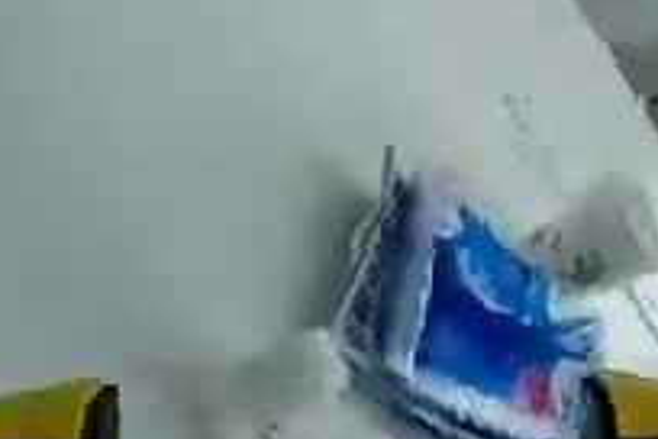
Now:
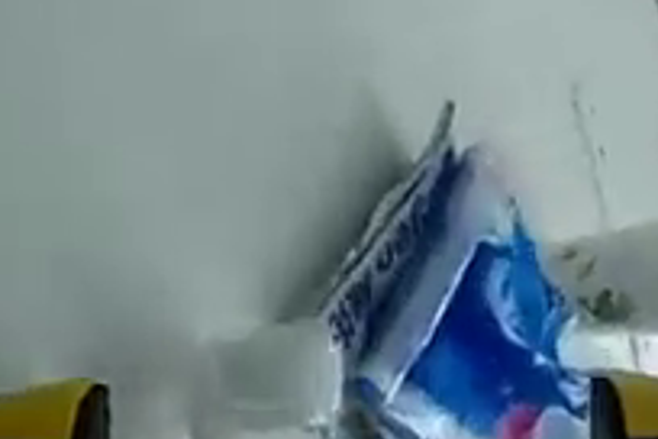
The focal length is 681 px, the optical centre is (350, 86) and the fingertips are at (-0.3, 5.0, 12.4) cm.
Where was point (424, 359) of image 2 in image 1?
[427, 345]
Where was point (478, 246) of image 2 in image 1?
[437, 241]
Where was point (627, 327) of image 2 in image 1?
[608, 284]
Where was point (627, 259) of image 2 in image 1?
[587, 223]
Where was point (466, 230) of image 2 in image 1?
[426, 234]
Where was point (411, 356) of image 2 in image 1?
[414, 344]
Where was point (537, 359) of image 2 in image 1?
[524, 322]
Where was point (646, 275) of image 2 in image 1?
[608, 232]
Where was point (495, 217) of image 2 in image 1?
[448, 219]
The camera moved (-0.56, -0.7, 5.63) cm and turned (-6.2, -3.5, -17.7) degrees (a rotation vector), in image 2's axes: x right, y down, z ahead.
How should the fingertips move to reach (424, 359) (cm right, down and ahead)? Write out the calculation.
Same point in image 1: (427, 345)
Lens distortion: significant, but it mostly cancels in the depth
Corrected for the turn = (427, 345) rotated by (6.2, 3.5, 17.7) degrees = (396, 283)
Parallax in y = 283 - 359 = -76 px
Pixels from centre = 283 - 86 = 197 px
Depth = (focal length * move down - pixels from centre * move ahead) / parallax = (681 * (-0.7) - 197 * 5.63) / (-76) = (-476.7 - 1109.11) / (-76) = -1585.81 / (-76) = 20.9 cm
Right of the camera ≈ 2.4 cm
Down from the camera ≈ 8.9 cm
From the fingertips = (right, down, depth) - fingertips = (2.4, 8.9, 20.9) - (-0.3, 5.0, 12.4) = (2.7, 3.9, 8.5) cm
Would the fingertips close on that exact spot? no
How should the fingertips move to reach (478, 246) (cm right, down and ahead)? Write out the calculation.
Same point in image 1: (437, 241)
Lens distortion: small
Corrected for the turn = (437, 241) rotated by (6.2, 3.5, 17.7) degrees = (437, 192)
Parallax in y = 192 - 246 = -54 px
Pixels from centre = 192 - 86 = 106 px
Depth = (focal length * move down - pixels from centre * move ahead) / parallax = (681 * (-0.7) - 106 * 5.63) / (-54) = (-476.7 - 596.78) / (-54) = -1073.48 / (-54) = 19.9 cm
Right of the camera ≈ 3.9 cm
Down from the camera ≈ 4.8 cm
From the fingertips = (right, down, depth) - fingertips = (3.9, 4.8, 19.9) - (-0.3, 5.0, 12.4) = (4.2, -0.2, 7.5) cm
Would the fingertips close on that exact spot? no
